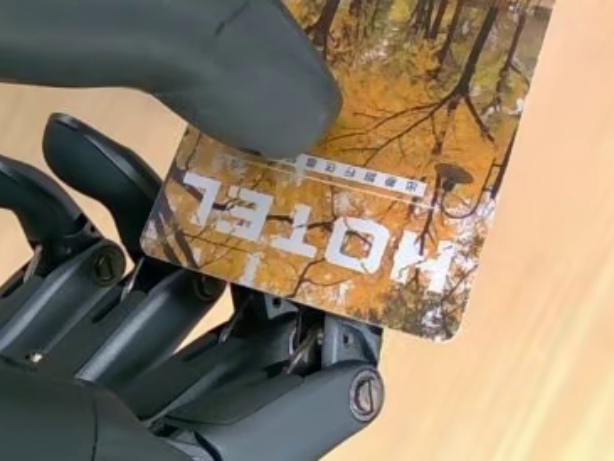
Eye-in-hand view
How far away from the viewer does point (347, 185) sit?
around 0.128 meters
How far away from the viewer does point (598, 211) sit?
around 0.309 meters
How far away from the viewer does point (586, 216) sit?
around 0.307 meters
